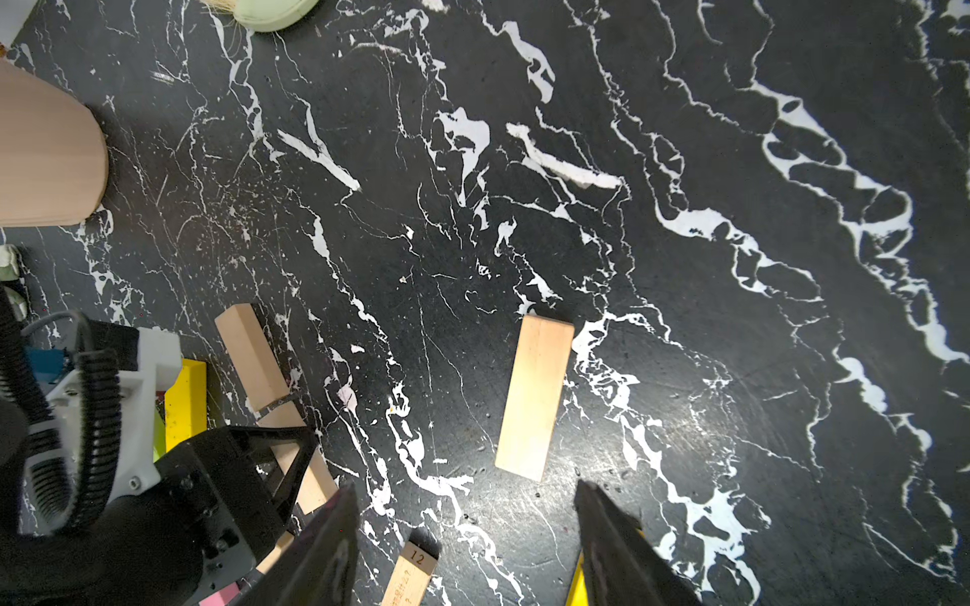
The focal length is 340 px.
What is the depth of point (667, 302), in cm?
18.9
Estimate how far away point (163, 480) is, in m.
0.16
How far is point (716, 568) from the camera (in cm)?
19.3
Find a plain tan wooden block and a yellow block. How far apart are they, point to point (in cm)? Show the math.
Plain tan wooden block: pixel (543, 348), depth ≈ 19.5 cm
Yellow block: pixel (187, 394), depth ≈ 27.9 cm
Gap in the image plane ≈ 27.9 cm
Depth gap = 27.9 - 19.5 = 8.4 cm
Distance = sqrt(gap in the image plane^2 + depth gap^2) = sqrt(27.9^2 + 8.4^2) = 29.1 cm
